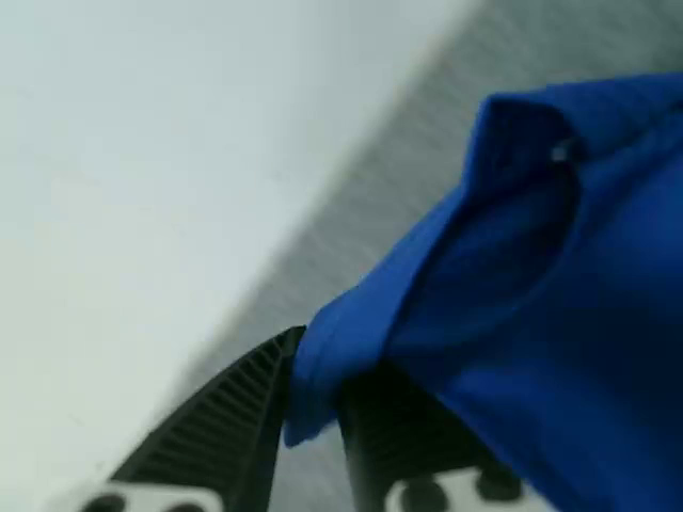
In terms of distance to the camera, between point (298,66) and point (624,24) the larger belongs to point (298,66).
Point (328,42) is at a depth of 0.24m.
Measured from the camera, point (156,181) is 0.28m away.
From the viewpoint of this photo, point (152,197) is 0.28m away.
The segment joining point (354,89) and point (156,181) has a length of 0.13m.
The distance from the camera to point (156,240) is 0.27m.
